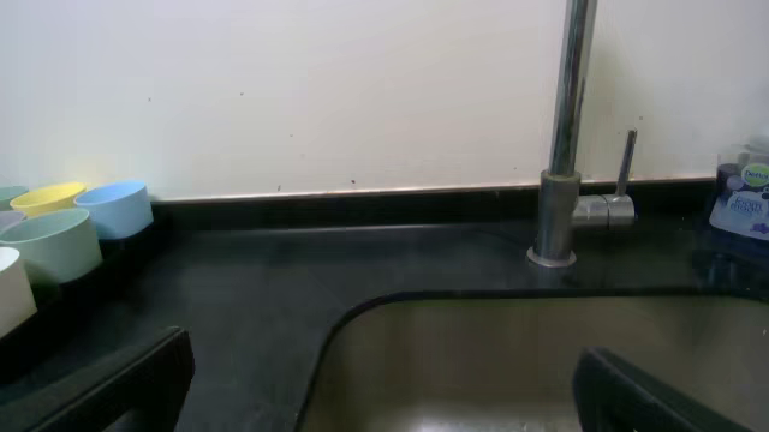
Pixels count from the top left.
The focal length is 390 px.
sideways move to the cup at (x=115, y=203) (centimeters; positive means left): +31.4
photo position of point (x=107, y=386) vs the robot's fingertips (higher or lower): lower
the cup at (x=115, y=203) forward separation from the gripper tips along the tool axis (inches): 11.0
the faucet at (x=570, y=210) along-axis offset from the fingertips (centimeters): 22.7
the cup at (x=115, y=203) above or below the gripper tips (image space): above
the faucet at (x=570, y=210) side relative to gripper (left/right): right
